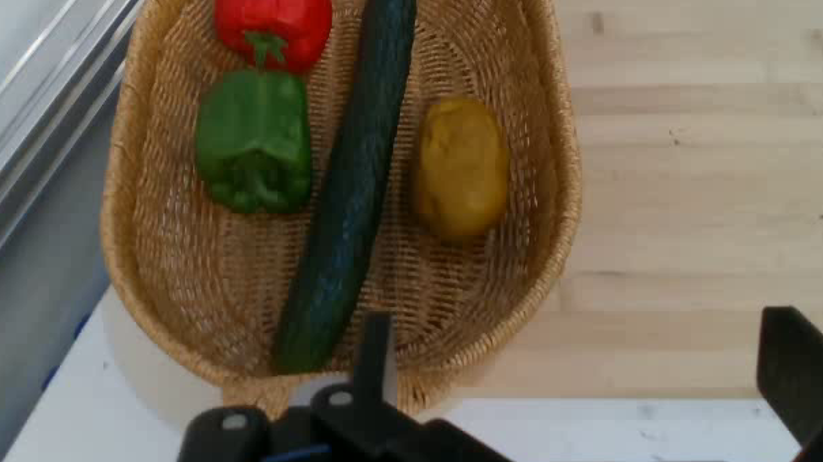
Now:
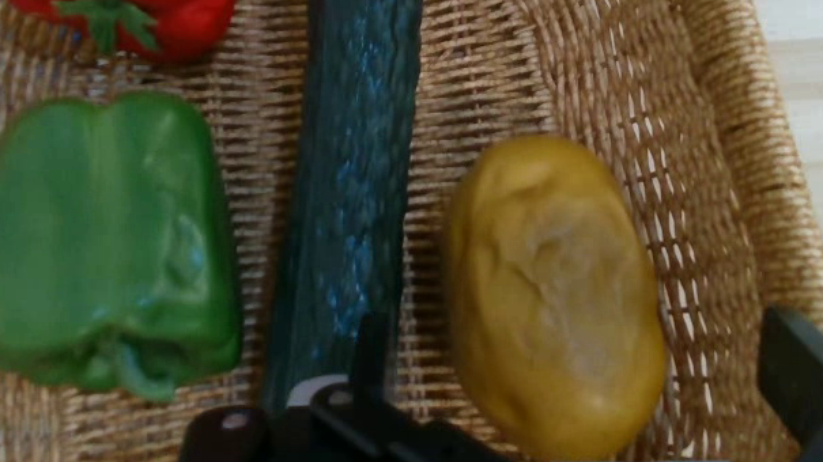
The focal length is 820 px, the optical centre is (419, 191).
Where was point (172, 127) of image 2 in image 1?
[290, 82]
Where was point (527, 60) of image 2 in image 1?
[472, 85]
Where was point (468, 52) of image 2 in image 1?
[441, 80]
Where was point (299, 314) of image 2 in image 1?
[339, 164]
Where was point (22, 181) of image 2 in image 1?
[225, 94]
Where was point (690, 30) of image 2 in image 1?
[537, 56]
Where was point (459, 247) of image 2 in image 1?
[417, 142]
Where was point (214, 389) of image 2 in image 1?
[294, 221]
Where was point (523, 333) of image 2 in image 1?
[439, 167]
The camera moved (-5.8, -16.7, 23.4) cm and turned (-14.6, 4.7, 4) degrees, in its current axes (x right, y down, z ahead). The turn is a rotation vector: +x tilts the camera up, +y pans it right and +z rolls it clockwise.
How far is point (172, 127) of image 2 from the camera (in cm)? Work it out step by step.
Match in image 1: (290, 82)
Lens distortion: small
With the camera's turn undone = (290, 82) rotated by (14.6, -4.7, -4) degrees = (192, -134)
Disparity in y = -134 - 127 = -261 px
Pixels from centre = -134 - 191 = -325 px
Depth = (focal length · move down - pixels from centre · move ahead) / disparity = (820 · (-16.7) - (-325) · 23.4) / (-261) = (-13694 - (-7605)) / (-261) = -6089 / (-261) = 23.3 cm
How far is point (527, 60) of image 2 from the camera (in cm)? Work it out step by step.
Match in image 1: (472, 85)
Lens distortion: small
With the camera's turn undone = (472, 85) rotated by (14.6, -4.7, -4) degrees = (390, -141)
Disparity in y = -141 - 60 = -201 px
Pixels from centre = -141 - 191 = -332 px
Depth = (focal length · move down - pixels from centre · move ahead) / disparity = (820 · (-16.7) - (-332) · 23.4) / (-201) = (-13694 - (-7768.8)) / (-201) = -5925.2 / (-201) = 29.5 cm
